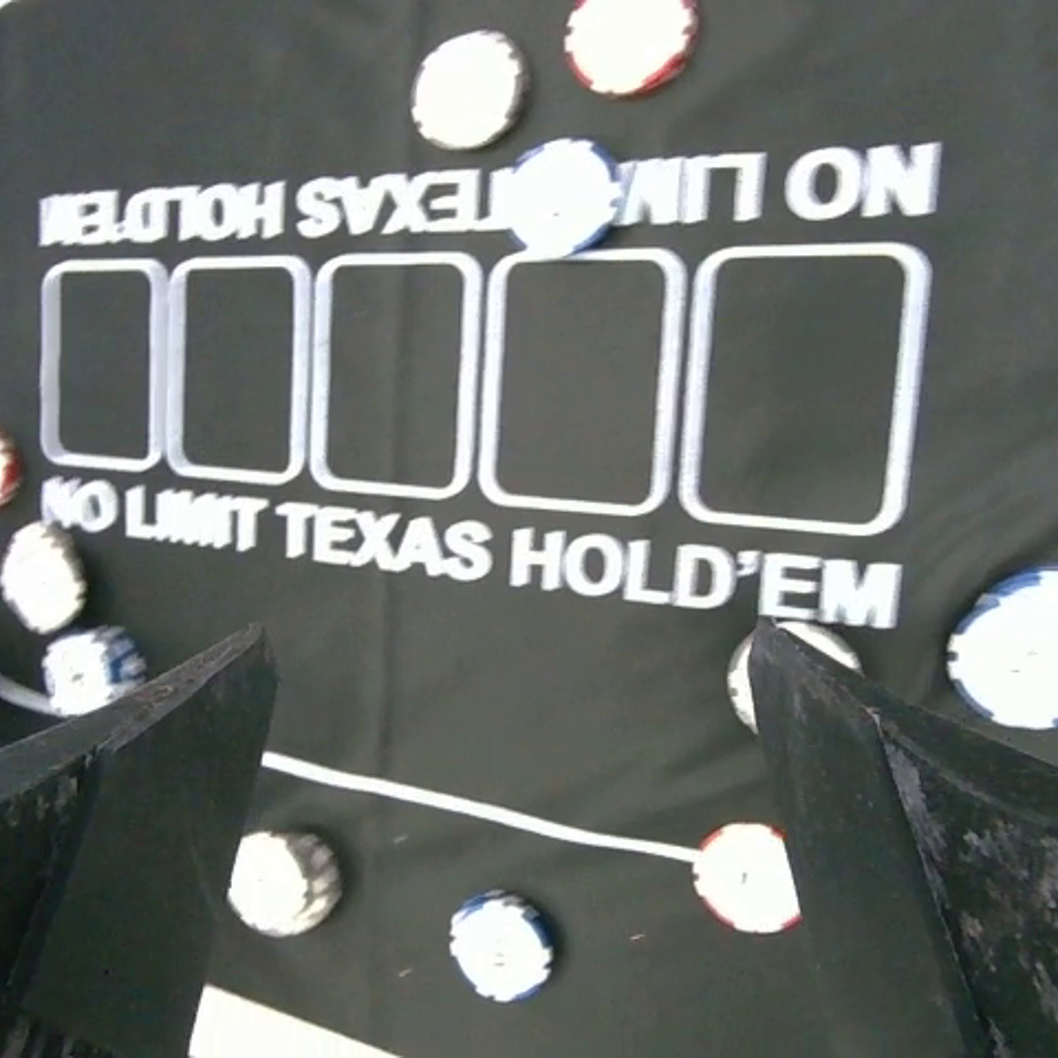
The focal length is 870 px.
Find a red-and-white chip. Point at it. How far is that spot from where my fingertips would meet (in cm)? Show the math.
Where the fingertips would meet: at (510, 648), depth ≈ 14.9 cm
Red-and-white chip: at (624, 45), depth ≈ 29.3 cm
Ahead = object depth - fingertip depth = 29.3 - 14.9 = 14.4 cm
Right of the fingertips ≈ 3.3 cm
Down from the fingertips ≈ -18.7 cm
Total distance = sqrt(ahead^2 + right^2 + down^2) = sqrt(14.4^2 + 3.3^2 + (-18.7)^2) = 23.8 cm
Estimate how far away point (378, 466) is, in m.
0.353
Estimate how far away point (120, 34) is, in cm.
38.3
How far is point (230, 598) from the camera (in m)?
0.387
